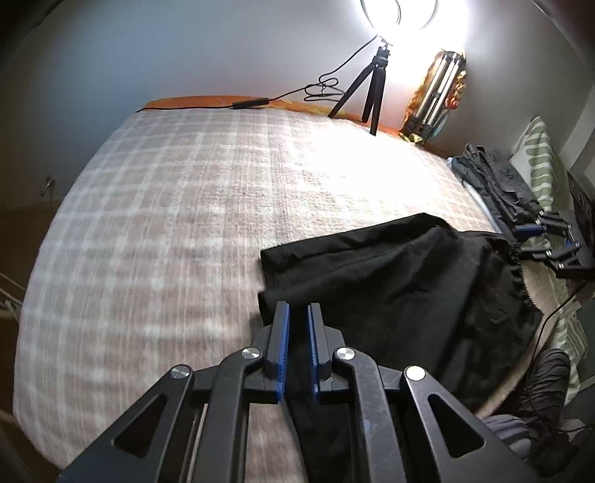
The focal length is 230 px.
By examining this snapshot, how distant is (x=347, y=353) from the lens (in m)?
0.077

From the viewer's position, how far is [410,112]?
1.502 ft

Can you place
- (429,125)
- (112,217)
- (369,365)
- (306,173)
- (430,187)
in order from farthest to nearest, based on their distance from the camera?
(429,125), (430,187), (306,173), (112,217), (369,365)

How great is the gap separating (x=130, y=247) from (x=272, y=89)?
17.26 inches

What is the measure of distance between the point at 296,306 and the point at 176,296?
0.298ft

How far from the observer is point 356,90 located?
0.390 metres

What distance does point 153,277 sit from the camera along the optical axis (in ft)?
0.511

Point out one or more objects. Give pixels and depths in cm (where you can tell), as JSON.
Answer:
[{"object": "black pants", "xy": [394, 282]}, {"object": "thin cable", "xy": [324, 87]}, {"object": "small black tripod", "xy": [379, 81], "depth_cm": 34.5}, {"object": "bed", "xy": [156, 208], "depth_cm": 19.3}]

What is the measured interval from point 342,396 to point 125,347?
151mm

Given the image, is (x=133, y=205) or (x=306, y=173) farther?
(x=306, y=173)

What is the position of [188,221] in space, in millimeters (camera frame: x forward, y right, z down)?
(193, -99, -27)

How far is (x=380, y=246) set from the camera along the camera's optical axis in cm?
21.2

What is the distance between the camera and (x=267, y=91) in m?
0.412

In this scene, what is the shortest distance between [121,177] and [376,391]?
0.306 meters

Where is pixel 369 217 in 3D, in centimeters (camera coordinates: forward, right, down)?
(25.4, 8.5, -3.9)

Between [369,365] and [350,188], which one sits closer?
[369,365]

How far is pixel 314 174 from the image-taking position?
275mm

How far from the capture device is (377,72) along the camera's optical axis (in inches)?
13.04
